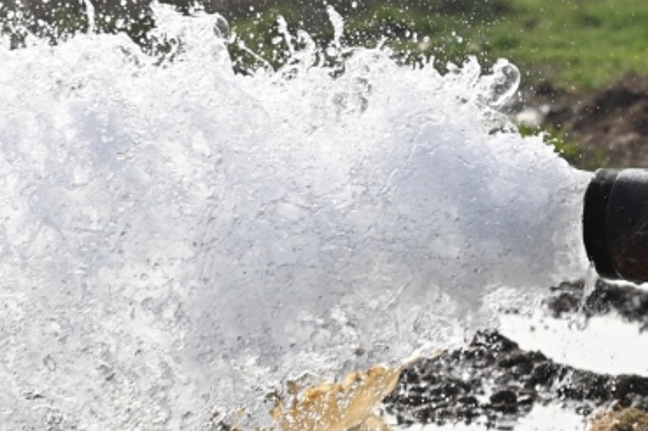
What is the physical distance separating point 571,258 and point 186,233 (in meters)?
0.95

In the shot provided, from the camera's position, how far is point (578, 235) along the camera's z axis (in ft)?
13.7

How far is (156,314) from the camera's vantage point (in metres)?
4.44

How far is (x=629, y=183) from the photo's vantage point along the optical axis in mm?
3955

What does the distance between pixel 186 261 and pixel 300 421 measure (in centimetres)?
137

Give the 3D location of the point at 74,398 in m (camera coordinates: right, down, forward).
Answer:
(-0.64, 0.47, 4.50)

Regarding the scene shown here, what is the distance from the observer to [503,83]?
4.86 meters

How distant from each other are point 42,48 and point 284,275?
993 mm

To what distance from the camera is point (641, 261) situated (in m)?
3.96

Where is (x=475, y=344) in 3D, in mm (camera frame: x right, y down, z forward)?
(638, 546, 7524)

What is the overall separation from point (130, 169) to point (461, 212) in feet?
2.78

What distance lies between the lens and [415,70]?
4.47 meters

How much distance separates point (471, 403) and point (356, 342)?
2429 mm

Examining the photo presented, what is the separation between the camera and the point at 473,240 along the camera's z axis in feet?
14.0

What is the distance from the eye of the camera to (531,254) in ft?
13.9

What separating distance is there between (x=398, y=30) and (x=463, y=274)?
688 centimetres

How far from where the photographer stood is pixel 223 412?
4.64 meters

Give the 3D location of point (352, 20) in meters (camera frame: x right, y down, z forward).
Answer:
(0.16, -1.10, 10.03)
